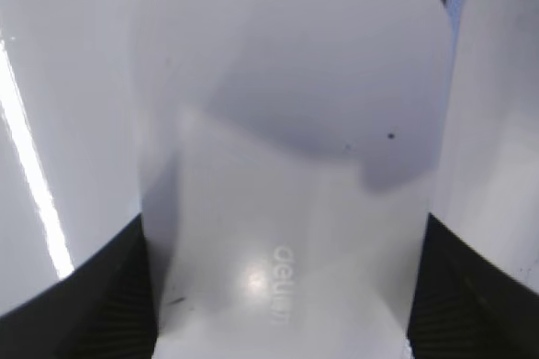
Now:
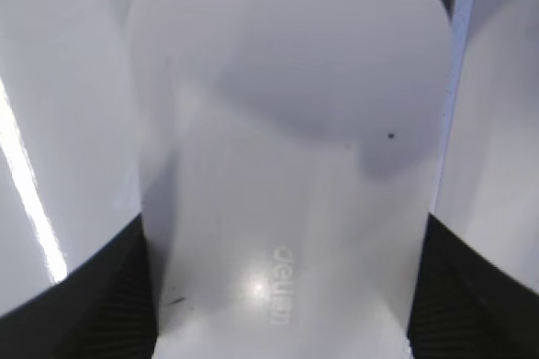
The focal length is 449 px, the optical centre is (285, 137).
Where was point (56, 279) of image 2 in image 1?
[61, 276]
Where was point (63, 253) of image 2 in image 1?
[70, 249]
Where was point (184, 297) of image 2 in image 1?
moved
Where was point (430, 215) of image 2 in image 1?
on the gripper
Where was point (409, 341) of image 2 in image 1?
on the gripper
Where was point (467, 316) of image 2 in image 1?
on the gripper
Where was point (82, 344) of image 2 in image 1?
on the gripper
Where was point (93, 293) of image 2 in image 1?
on the gripper
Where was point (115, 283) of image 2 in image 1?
on the gripper
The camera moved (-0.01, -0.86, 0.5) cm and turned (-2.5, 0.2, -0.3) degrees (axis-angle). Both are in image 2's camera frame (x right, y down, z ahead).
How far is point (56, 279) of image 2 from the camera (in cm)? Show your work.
In image 1: (61, 276)
Lens distortion: small
Corrected for the turn = (61, 276) rotated by (2.5, -0.2, 0.3) degrees = (61, 254)
Parallax in y = 254 − 279 = -25 px
Pixels from centre = 254 − 137 = 117 px
Depth = (focal length × move down − pixels from centre × move ahead) ÷ parallax = (449 × (-0.86) − 117 × 0.5) ÷ (-25) = (-386.14 − 58.5) ÷ (-25) = -444.64 ÷ (-25) = 17.8 cm
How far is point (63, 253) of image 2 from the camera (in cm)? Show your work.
In image 1: (70, 249)
Lens distortion: small
Corrected for the turn = (70, 249) rotated by (2.5, -0.2, 0.3) degrees = (70, 227)
Parallax in y = 227 − 253 = -26 px
Pixels from centre = 227 − 137 = 90 px
Depth = (focal length × move down − pixels from centre × move ahead) ÷ parallax = (449 × (-0.86) − 90 × 0.5) ÷ (-26) = (-386.14 − 45) ÷ (-26) = -431.14 ÷ (-26) = 16.6 cm
